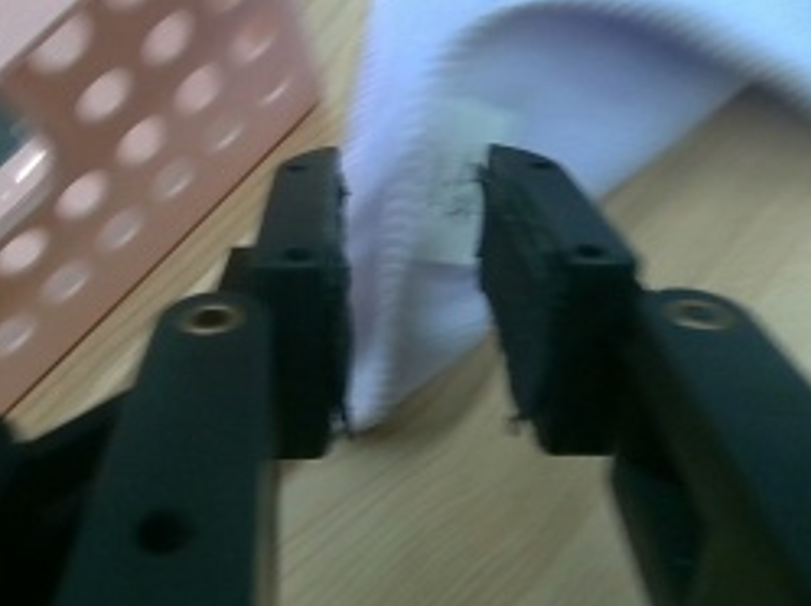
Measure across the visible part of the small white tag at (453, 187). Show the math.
Physical size ~ 3.0 cm
Opposite edges: (433, 258), (478, 101)
Size in the image = sqrt((478 - 433)**2 + (258 - 101)**2) = 163 px
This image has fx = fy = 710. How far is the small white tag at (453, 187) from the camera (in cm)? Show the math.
Depth = focal length * physical size / size in the image = 710 * 3.0 / 163 = 13.1 cm
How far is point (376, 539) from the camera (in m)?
0.132
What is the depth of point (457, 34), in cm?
12.7
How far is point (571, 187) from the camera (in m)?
0.096
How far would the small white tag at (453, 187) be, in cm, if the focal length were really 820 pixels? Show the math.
Depth = focal length * physical size / size in the image = 820 * 3.0 / 163 = 15.1 cm
